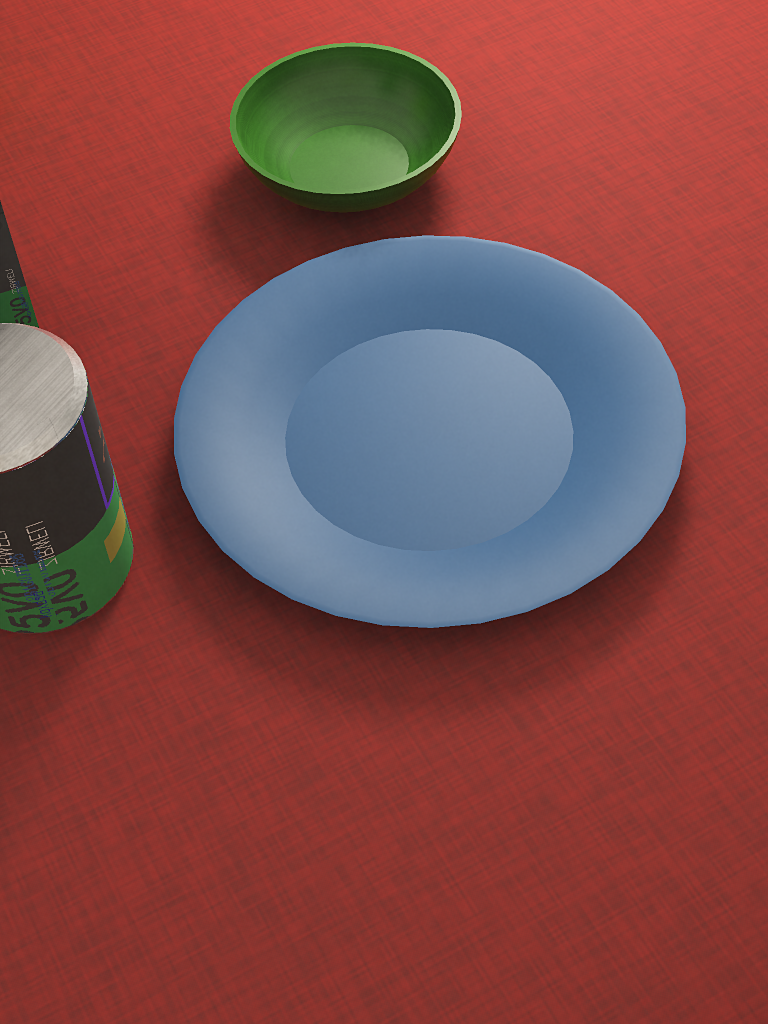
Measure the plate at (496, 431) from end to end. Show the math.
Physical size ≈ 21.6 cm
Endpoints: (174, 431), (685, 431)
Apparent size = 685 - 174 = 511 px
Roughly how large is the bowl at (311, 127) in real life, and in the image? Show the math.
Physical size ≈ 11.1 cm
Endpoints: (230, 127), (459, 127)
Apparent size = 459 - 230 = 229 px
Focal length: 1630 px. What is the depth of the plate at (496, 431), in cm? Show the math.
Distance = focal length · physical size / apparent size = 1630 · 21.6 / 511 = 68.9 cm
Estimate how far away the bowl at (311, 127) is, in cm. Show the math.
Distance = focal length · physical size / apparent size = 1630 · 11.1 / 229 = 79.0 cm
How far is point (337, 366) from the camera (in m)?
0.733
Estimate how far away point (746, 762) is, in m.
0.609
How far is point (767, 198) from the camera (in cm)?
79.3
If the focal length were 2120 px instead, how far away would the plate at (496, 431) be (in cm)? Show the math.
Distance = focal length · physical size / apparent size = 2120 · 21.6 / 511 = 89.6 cm
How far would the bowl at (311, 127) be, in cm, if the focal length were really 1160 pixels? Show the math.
Distance = focal length · physical size / apparent size = 1160 · 11.1 / 229 = 56.2 cm
